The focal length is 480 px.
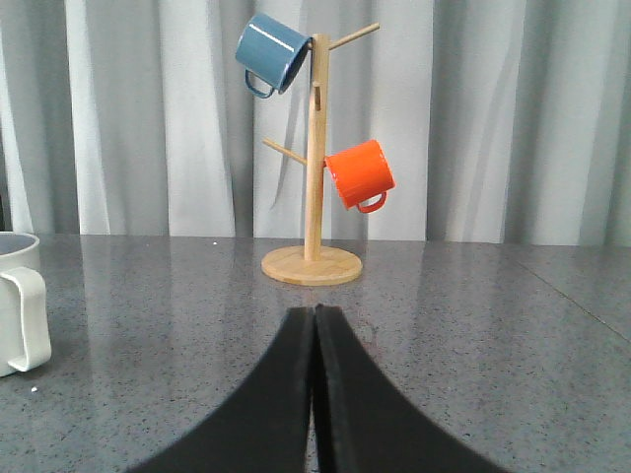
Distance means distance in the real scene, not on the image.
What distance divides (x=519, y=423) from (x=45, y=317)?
1.153ft

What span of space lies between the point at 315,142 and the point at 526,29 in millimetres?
388

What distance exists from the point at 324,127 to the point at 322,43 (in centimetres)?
9.5

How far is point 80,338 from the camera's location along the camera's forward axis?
1.440 ft

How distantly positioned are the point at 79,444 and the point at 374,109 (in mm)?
583

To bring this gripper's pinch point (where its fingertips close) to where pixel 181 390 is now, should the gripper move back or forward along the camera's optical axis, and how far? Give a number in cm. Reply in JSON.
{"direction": "forward", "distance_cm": 25.0}

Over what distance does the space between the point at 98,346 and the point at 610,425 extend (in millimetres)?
406

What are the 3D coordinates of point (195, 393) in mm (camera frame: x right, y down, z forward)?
(-87, 126, 363)

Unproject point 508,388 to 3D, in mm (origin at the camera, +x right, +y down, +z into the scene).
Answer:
(153, 128, 382)

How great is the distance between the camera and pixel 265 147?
2.440 ft

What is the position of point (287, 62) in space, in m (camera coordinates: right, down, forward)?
(-0.028, -0.182, 0.546)

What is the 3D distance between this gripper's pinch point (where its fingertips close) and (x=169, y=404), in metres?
0.274

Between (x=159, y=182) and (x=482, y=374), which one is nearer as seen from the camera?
(x=482, y=374)

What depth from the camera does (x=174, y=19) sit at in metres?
0.701

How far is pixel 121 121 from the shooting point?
0.742 metres

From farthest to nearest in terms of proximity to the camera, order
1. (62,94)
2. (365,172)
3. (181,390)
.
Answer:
(62,94) > (365,172) > (181,390)

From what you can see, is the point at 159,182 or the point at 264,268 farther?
the point at 159,182

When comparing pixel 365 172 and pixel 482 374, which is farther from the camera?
pixel 365 172

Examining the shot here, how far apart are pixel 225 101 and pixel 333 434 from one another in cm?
71.7

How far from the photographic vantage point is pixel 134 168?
771mm

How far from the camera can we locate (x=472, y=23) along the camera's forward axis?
27.90 inches

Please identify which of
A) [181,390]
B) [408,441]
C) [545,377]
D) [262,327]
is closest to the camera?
[408,441]

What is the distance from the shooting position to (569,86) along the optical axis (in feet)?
2.407

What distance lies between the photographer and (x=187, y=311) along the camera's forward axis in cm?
50.0

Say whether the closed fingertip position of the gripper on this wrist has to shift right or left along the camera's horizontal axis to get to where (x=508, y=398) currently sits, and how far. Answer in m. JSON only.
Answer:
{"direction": "right", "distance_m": 0.145}

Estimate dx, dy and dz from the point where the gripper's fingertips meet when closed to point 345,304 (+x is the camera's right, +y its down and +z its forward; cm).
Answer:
(3.3, 5.5, 41.1)

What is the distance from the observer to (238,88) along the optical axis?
74.9 cm
